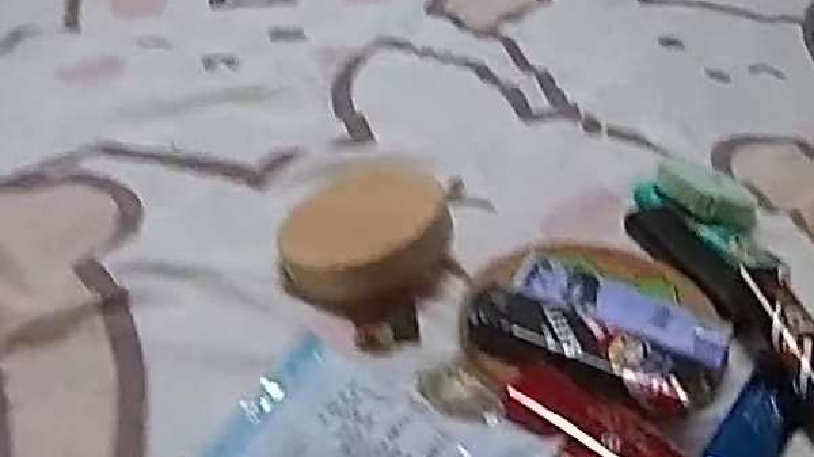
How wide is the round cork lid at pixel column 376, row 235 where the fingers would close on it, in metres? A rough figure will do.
about 0.06 metres

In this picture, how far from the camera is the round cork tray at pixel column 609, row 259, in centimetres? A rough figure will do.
about 31 centimetres

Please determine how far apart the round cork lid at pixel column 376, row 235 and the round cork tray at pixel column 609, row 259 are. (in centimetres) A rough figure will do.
about 9 centimetres

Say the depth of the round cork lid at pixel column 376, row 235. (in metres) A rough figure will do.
about 0.30 metres

